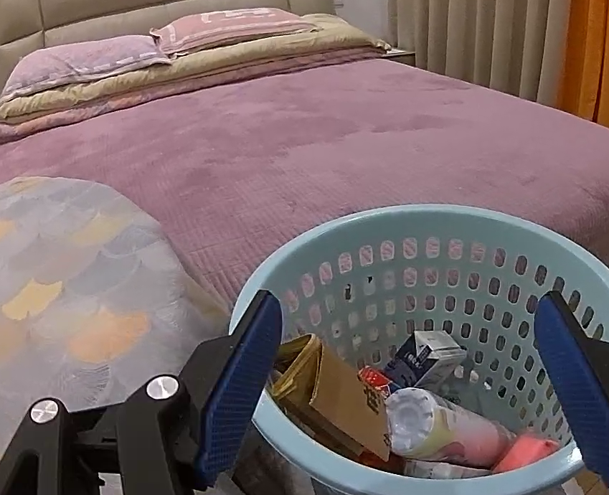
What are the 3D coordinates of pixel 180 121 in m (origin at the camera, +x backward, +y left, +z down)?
(-1.251, 0.383, -0.357)

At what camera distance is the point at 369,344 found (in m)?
0.418

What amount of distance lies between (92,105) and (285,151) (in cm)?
97.8

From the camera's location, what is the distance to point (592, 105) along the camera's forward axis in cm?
146.0

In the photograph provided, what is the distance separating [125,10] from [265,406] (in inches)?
87.30

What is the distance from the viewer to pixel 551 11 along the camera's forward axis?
1.438 meters

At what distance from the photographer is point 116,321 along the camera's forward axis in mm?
271

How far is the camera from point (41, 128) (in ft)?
4.504

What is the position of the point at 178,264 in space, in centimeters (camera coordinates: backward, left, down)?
(-32.6, 9.6, 1.4)

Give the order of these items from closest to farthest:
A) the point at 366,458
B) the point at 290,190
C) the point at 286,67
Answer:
the point at 366,458 → the point at 290,190 → the point at 286,67

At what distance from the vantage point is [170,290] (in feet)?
0.966

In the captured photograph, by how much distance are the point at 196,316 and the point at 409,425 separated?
0.158 metres

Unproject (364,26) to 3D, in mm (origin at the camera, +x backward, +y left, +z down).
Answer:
(-2546, -331, -1393)

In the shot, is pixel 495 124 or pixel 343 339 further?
pixel 495 124

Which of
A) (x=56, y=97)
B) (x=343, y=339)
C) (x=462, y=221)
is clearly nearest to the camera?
(x=462, y=221)

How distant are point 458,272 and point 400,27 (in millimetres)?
2567

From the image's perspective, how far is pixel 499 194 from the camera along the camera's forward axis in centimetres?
72.3

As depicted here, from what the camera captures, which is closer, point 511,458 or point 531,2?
point 511,458

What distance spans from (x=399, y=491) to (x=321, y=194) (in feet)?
2.108

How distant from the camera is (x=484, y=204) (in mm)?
701

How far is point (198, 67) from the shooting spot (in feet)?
5.159

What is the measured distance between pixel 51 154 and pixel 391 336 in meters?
1.179

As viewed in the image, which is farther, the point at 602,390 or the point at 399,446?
the point at 399,446
